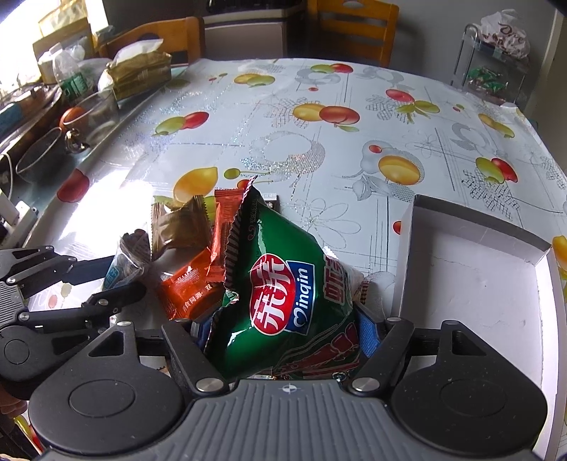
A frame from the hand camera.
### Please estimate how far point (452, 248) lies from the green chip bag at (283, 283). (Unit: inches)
It comes to 8.1 inches.

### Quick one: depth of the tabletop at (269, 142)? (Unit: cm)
Somewhere near 33.1 centimeters.

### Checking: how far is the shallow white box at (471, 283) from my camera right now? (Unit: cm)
Maybe 20.8 centimeters.

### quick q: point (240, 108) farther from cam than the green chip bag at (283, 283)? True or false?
true

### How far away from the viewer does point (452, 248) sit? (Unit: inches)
The depth is 9.0 inches.

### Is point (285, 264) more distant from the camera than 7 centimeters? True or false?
true

